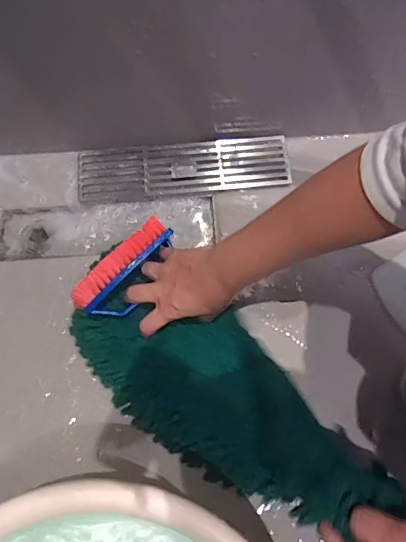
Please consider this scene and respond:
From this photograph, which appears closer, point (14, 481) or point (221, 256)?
point (221, 256)

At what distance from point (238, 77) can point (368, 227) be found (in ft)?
0.904

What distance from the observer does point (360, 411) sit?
514 mm

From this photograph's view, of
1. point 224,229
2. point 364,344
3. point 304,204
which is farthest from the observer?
point 224,229

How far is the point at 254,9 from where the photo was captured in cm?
42.0

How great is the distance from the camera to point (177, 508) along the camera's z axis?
0.354 m

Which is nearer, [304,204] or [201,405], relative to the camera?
[304,204]

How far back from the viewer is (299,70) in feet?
1.643

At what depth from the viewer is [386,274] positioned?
56.2cm

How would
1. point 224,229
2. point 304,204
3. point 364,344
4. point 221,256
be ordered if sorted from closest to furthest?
1. point 304,204
2. point 221,256
3. point 364,344
4. point 224,229

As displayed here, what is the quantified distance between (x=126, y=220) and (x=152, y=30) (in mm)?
252

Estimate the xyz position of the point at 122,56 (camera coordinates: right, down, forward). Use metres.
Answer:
(-0.090, -0.241, 0.471)

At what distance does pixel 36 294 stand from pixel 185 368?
0.220m

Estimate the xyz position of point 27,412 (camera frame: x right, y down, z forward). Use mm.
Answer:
(-204, 164, 509)

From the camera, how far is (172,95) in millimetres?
530

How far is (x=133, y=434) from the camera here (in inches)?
19.71

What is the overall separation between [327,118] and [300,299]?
9.88 inches

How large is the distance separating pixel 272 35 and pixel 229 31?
4.7 cm

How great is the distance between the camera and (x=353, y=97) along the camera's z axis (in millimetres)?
542

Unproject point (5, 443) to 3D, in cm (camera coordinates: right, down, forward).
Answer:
(-22.3, 19.4, 49.7)

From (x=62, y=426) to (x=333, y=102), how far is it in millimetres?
518

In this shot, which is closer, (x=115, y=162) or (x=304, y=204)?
(x=304, y=204)

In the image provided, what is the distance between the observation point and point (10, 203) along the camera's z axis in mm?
603
